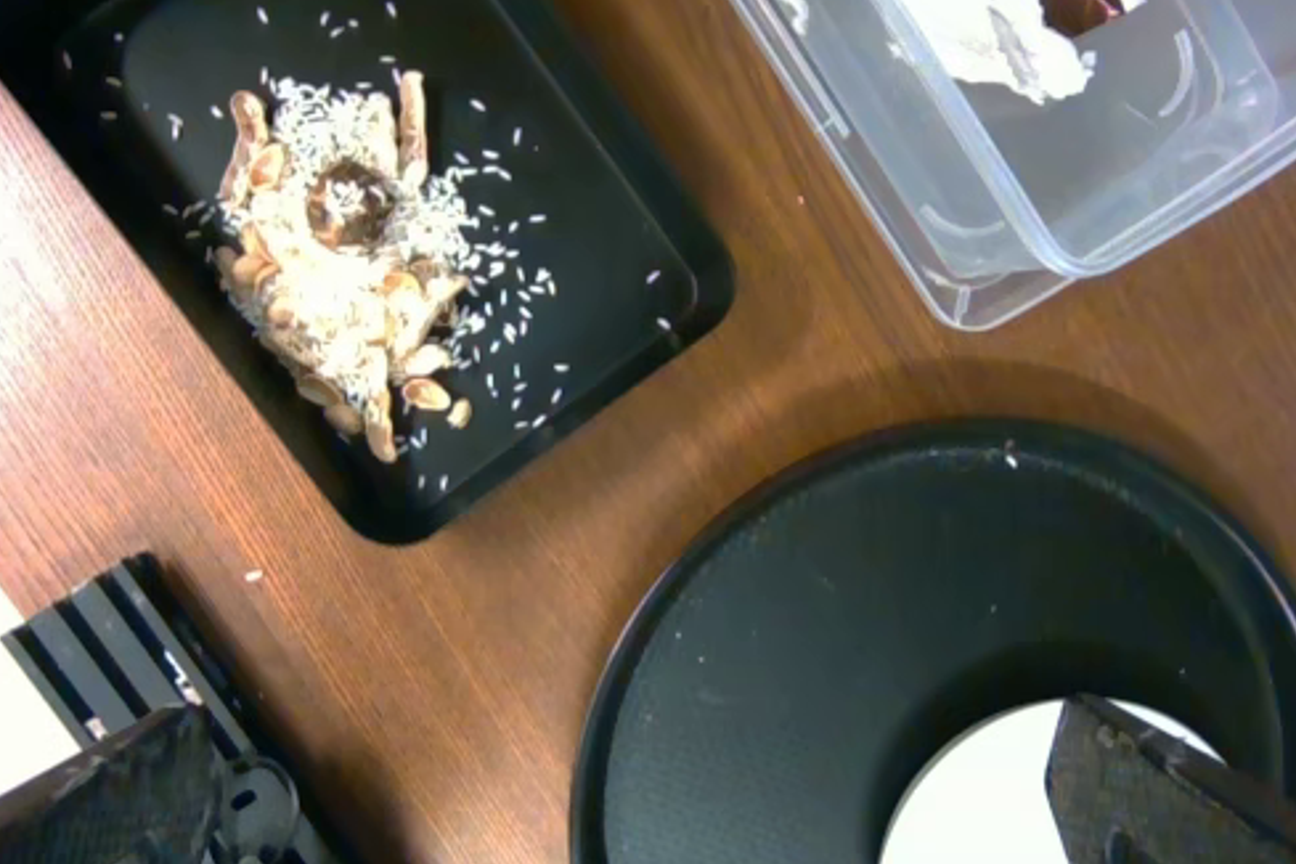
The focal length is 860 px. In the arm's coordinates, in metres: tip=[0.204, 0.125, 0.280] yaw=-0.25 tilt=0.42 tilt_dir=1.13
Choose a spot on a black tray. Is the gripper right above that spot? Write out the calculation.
Black tray: pixel (971, 571)
Going straight down, the gripper lands at: (585, 491)
Gap right in the image ≈ 0.181 m
Gap up in the image ≈ -0.036 m
Image right, in the arm's axes = (cos(yaw), sin(yaw)) = (cos(-0.25), sin(-0.25)) = (0.969, -0.247)
Image up, in the arm's axes = (-sin(yaw), cos(yaw)) = (0.247, 0.969)
Move = gap right · image right + gap up · image up = 0.181 · (0.969, -0.247) + (-0.036) · (0.247, 0.969) = (0.166, -0.080) m
New position = tip + move = (0.204, 0.125) + (0.166, -0.080) = (0.370, 0.045) m
Distance to move = √(0.166² + (-0.080)²) = 0.184 m
Lined up (within 0.02 m)? 0.184 ≥ 0.02, so no
